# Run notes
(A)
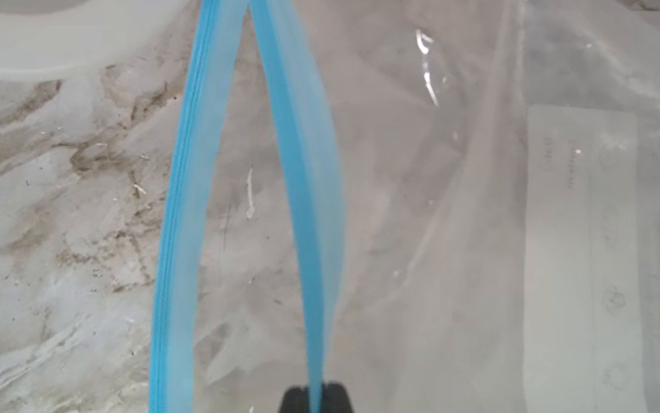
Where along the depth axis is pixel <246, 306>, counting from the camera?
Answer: 213 millimetres.
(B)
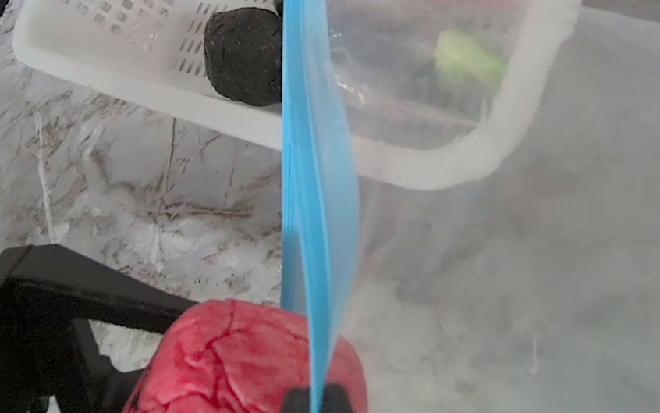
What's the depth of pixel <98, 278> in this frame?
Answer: 162 millimetres.
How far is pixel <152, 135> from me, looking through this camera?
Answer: 407 millimetres.
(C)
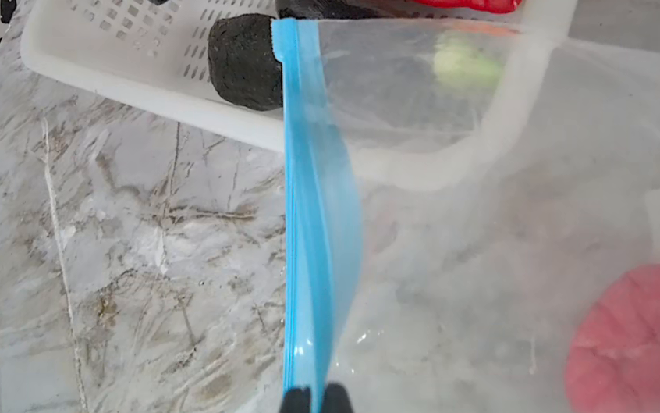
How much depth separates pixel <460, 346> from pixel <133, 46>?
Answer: 126 millimetres.
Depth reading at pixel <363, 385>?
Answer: 292 millimetres.
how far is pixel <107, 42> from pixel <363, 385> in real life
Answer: 289 millimetres.
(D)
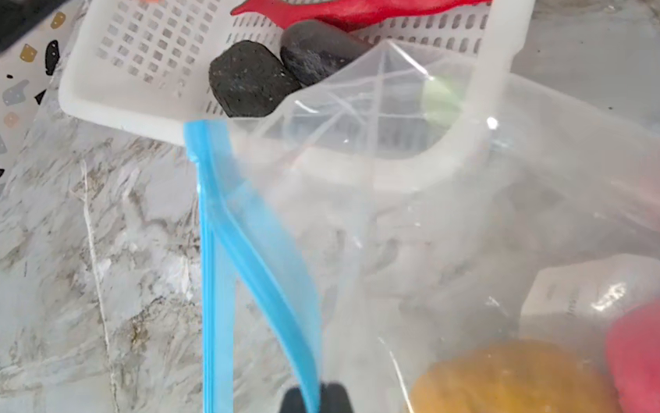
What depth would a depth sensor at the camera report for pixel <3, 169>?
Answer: 686 millimetres.
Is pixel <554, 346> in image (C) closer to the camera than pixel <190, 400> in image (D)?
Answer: Yes.
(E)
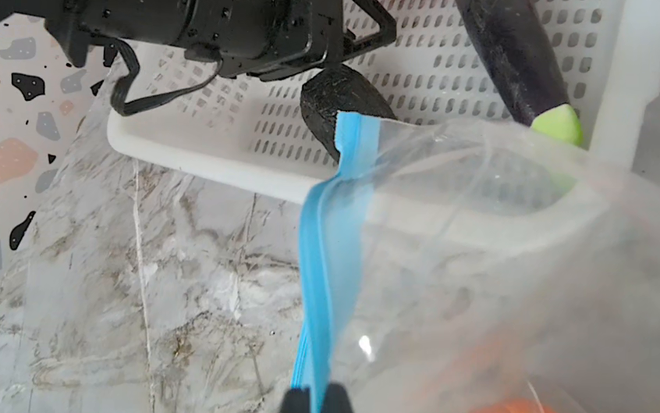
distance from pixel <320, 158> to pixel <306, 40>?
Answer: 131 millimetres.
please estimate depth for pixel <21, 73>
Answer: 638 millimetres.
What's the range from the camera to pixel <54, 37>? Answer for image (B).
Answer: 345 millimetres.
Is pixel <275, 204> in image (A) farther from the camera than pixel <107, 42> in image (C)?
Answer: No.
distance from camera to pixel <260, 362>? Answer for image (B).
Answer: 132 millimetres.
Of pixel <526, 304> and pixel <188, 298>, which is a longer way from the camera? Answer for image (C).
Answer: Pixel <188, 298>.
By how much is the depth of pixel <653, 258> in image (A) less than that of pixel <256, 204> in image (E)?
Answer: 190 millimetres.
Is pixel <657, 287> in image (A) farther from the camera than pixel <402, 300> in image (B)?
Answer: No.
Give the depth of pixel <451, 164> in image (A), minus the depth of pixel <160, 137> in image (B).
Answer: -184 millimetres.
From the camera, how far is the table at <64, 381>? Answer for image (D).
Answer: 458 millimetres.
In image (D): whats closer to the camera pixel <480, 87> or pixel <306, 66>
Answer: Pixel <480, 87>.
